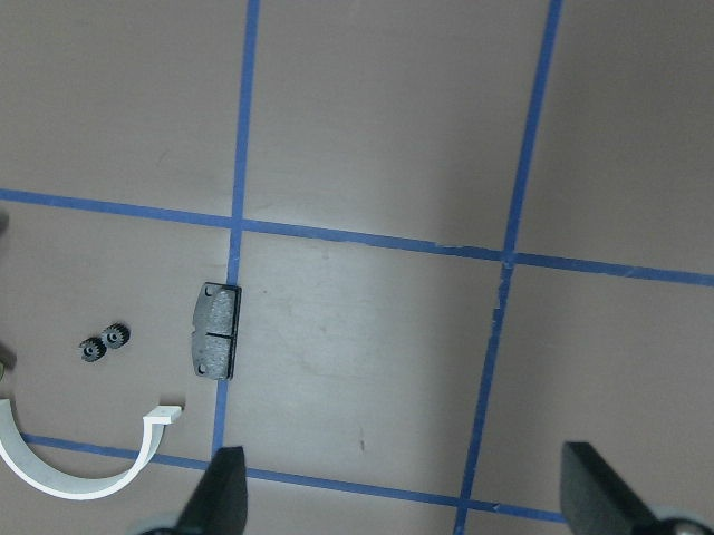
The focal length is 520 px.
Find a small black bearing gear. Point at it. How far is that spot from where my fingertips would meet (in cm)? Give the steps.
Where the fingertips would meet: pixel (400, 454), depth ≈ 16.0 cm
Small black bearing gear: pixel (117, 333), depth ≈ 47.2 cm
Ahead = object depth − fingertip depth = 47.2 − 16.0 = 31.2 cm
Right of the fingertips ≈ -23.4 cm
Down from the fingertips ≈ 0.1 cm
Distance = √(ahead² + right² + down²) = √(31.2² + (-23.4)² + 0.1²) = 39.0 cm
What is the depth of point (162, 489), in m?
0.509
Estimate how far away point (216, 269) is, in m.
0.465
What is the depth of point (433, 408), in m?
0.474
